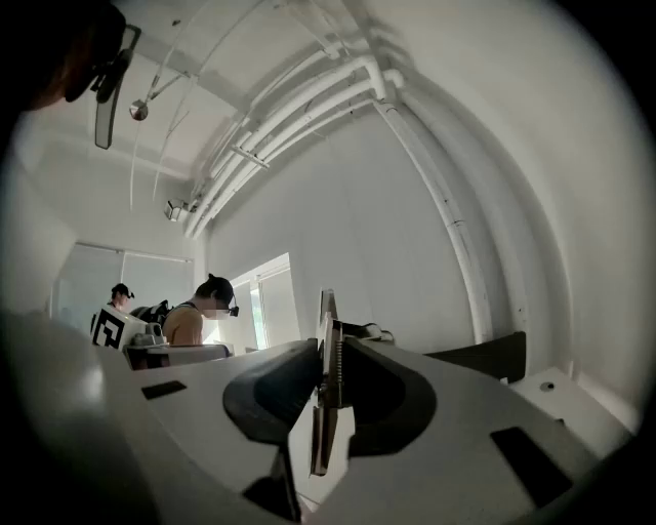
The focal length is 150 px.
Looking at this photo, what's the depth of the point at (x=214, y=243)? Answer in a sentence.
The z-distance from the camera to the point at (x=214, y=243) is 2.22 m.

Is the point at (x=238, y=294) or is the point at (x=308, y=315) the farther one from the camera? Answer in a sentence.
Measured from the camera, the farther of the point at (x=238, y=294) and the point at (x=308, y=315) is the point at (x=238, y=294).

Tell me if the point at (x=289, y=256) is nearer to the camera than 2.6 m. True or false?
True

